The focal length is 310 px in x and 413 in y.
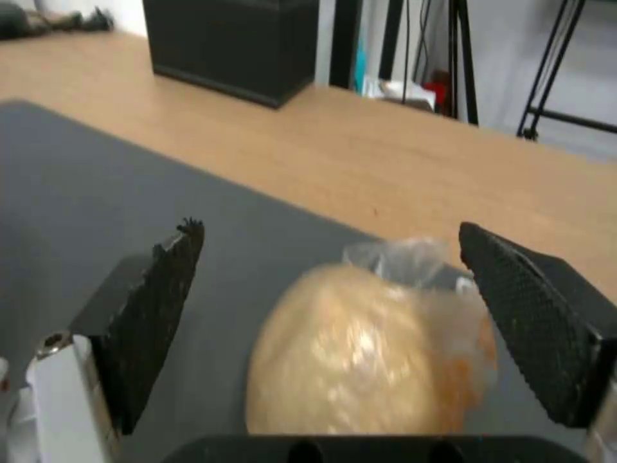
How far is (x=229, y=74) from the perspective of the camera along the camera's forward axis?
16.17 inches

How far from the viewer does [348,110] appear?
0.37 meters

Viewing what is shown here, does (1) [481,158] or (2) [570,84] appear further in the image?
(2) [570,84]

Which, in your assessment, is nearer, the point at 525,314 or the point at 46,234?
the point at 525,314

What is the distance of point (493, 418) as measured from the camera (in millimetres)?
139

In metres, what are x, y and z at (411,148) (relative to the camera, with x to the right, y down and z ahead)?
(0.103, -0.061, 0.315)

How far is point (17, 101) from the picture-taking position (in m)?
0.32

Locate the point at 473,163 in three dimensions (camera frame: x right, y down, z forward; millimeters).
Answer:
(161, -49, 304)

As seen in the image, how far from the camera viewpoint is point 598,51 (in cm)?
200.5

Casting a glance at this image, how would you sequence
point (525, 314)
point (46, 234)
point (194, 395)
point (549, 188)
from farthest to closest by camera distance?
point (549, 188) > point (46, 234) > point (194, 395) > point (525, 314)

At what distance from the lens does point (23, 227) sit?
19.9 cm

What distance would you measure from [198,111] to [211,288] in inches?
8.61

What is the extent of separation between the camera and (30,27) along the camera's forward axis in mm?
495

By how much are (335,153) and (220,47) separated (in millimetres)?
209

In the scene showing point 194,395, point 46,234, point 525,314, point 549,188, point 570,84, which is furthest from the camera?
point 570,84

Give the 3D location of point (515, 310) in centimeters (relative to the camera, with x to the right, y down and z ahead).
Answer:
(6.1, 1.8, 9.2)

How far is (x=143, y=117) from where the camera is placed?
1.065ft

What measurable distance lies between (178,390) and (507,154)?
343 mm

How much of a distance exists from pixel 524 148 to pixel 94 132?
44.0cm

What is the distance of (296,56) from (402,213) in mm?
255

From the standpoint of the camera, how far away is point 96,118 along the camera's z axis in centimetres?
31.7

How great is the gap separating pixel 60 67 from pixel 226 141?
277 mm

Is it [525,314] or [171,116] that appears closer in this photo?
[525,314]
